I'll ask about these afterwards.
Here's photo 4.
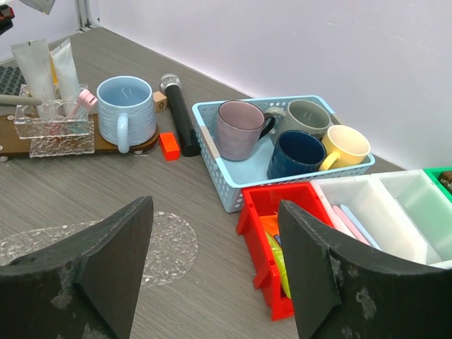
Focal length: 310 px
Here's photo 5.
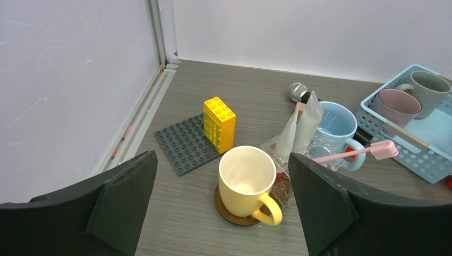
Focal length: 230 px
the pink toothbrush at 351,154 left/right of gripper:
right
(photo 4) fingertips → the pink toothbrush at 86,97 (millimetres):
314
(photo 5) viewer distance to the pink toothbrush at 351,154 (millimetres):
336
